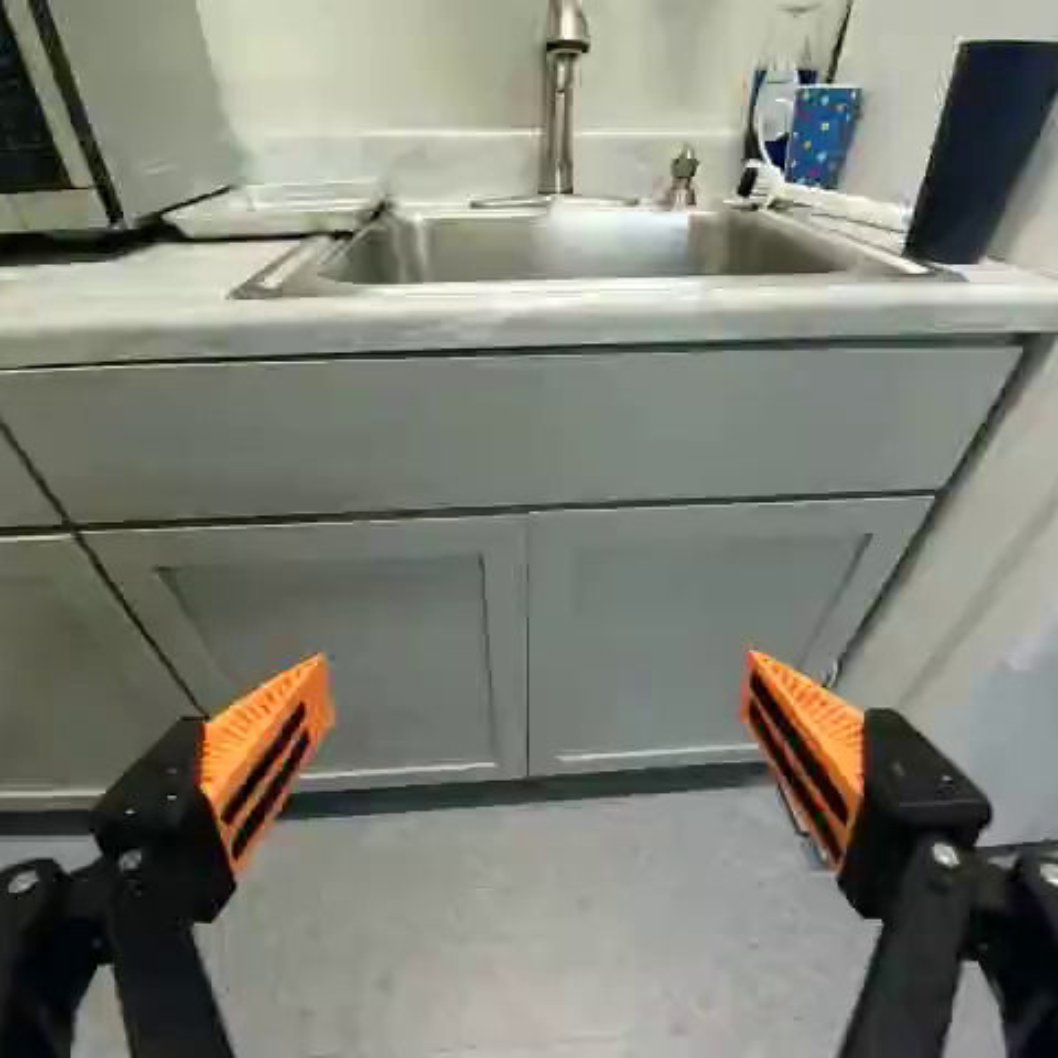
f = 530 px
Is the smaller blue patterned cup small enough across to fit a 0.05 metres opening?
(A) No
(B) Yes
(A)
Quick one: depth of the dark blue tumbler?
(A) 0.10 metres
(B) 0.17 metres
(C) 0.41 metres
(D) 0.26 metres
(C)
